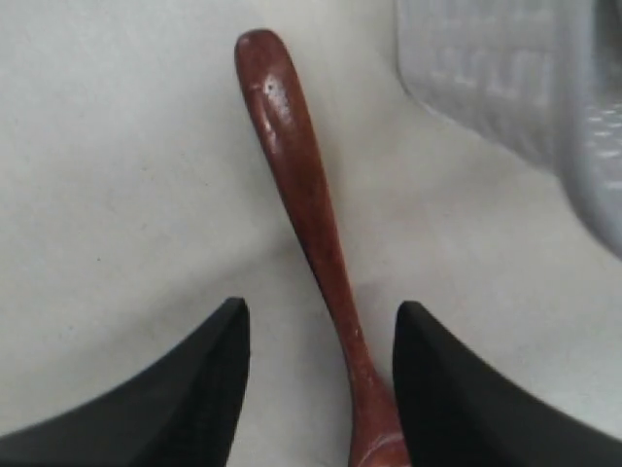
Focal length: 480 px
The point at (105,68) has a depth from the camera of 12.6 centimeters.
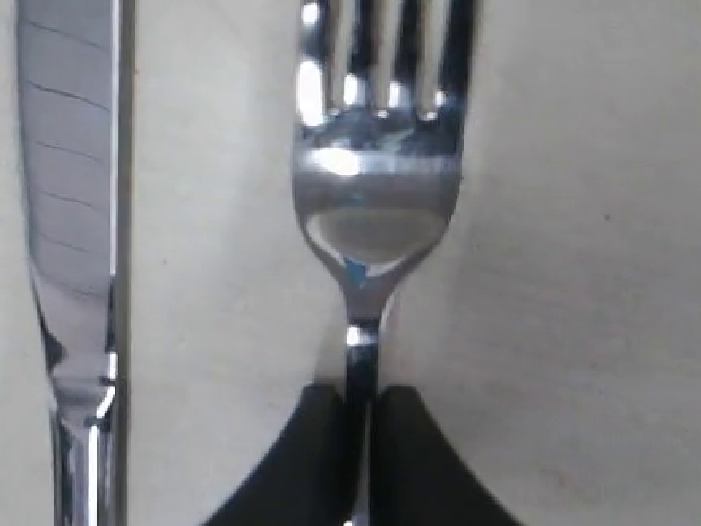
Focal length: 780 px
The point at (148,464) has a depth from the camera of 13.3 centimeters.
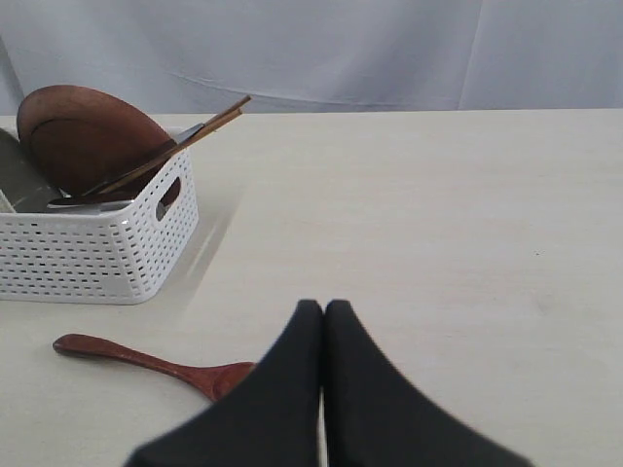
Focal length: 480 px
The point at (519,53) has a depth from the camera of 86.5 centimeters.
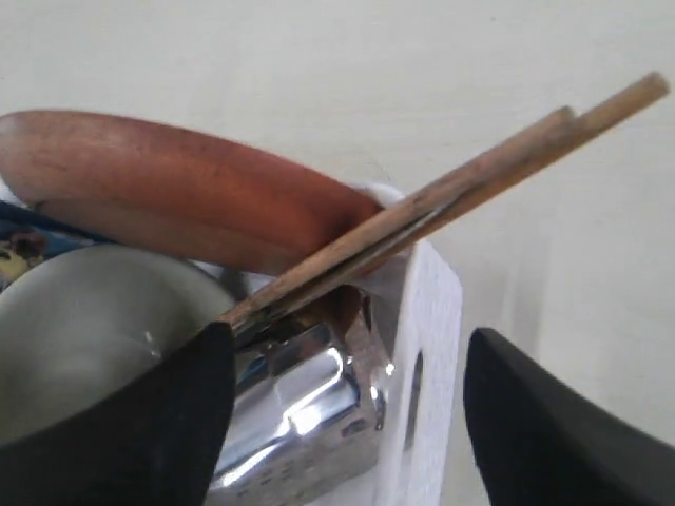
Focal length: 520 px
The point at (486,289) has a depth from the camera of 22.6 centimeters.
